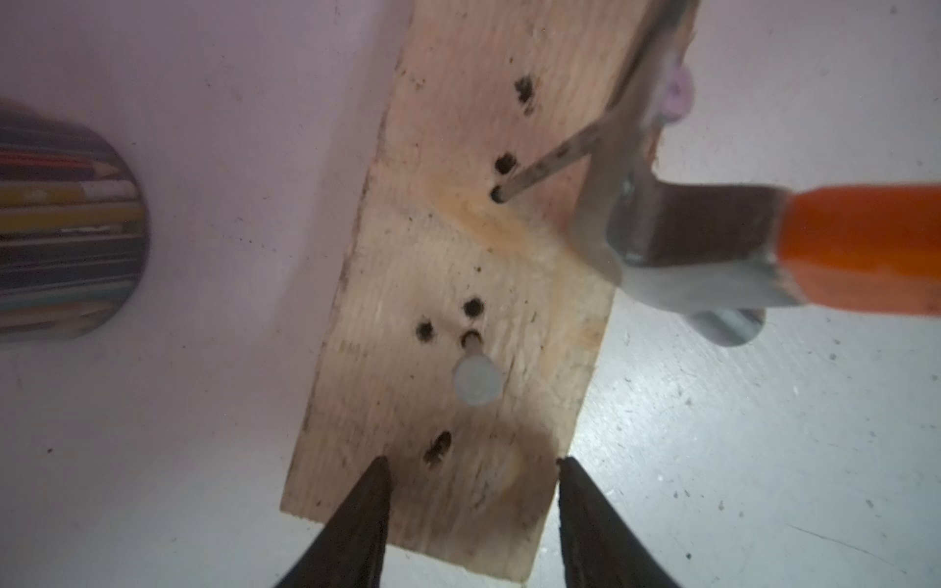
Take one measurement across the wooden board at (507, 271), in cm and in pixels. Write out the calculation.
True span ≈ 7.8 cm
Edges: (354, 231), (612, 299)
Span in pixels = sqrt((612 - 354)^2 + (299 - 231)^2) = 267 px
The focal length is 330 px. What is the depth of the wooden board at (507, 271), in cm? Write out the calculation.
Distance = focal length * true span / span in pixels = 330 * 7.8 / 267 = 9.6 cm
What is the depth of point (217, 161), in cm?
13.2
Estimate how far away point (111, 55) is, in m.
0.130
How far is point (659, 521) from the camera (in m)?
0.140
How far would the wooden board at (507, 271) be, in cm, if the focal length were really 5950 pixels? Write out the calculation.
Distance = focal length * true span / span in pixels = 5950 * 7.8 / 267 = 173.8 cm
